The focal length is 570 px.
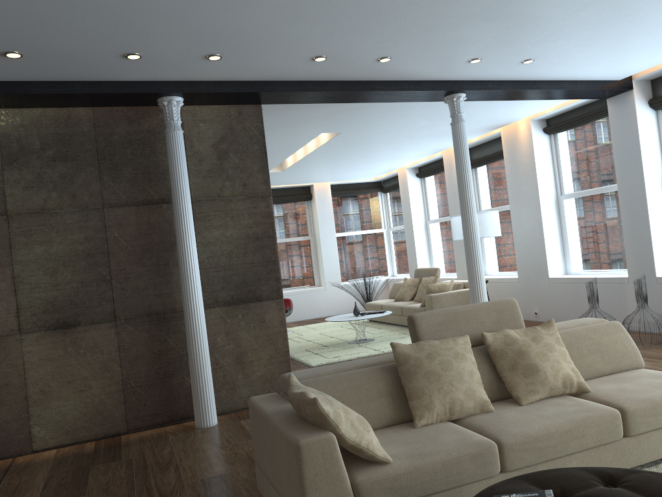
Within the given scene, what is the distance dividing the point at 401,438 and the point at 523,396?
82 cm

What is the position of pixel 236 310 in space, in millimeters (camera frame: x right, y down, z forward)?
(-896, 586, 5439)

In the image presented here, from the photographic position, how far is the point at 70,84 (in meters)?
4.64

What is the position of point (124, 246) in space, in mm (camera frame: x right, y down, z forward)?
(-1838, -14, 5125)

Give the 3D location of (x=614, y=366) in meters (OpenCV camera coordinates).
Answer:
(1.84, 0.76, 3.72)

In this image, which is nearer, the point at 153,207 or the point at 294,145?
the point at 153,207

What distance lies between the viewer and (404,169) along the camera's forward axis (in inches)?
478

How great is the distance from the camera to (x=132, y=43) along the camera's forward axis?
4038 millimetres

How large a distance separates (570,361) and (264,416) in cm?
186

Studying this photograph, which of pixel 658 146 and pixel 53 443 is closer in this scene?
pixel 53 443

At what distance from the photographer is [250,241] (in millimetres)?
5520

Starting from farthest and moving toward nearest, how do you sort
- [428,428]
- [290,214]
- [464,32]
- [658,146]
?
[290,214] → [658,146] → [464,32] → [428,428]

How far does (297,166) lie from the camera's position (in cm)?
1020

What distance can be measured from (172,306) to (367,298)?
7.10 m

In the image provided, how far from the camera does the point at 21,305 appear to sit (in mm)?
4818

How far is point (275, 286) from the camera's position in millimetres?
5583

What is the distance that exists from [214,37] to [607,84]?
187 inches

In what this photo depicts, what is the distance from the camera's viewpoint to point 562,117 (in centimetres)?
822

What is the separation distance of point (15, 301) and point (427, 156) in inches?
306

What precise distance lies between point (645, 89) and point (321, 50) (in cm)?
441

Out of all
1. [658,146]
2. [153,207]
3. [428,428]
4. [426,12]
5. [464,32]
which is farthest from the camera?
[658,146]

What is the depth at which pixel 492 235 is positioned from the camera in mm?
8129

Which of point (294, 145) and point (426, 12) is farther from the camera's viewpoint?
point (294, 145)
